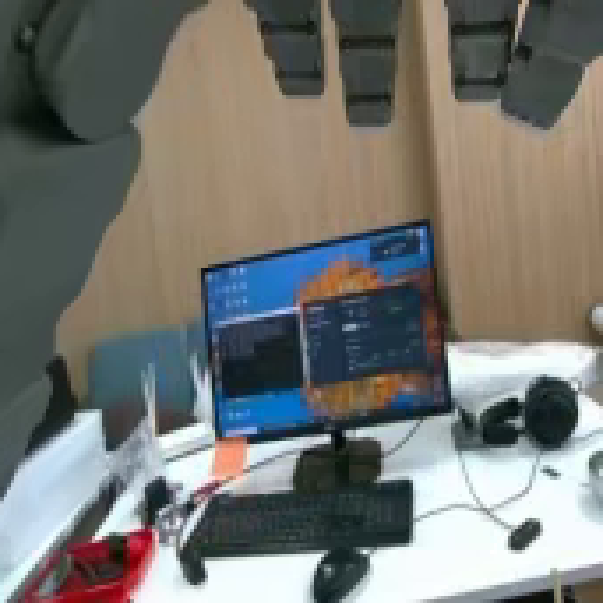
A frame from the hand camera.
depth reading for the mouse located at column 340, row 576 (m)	0.779
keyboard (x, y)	column 305, row 520
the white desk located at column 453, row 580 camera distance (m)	0.758
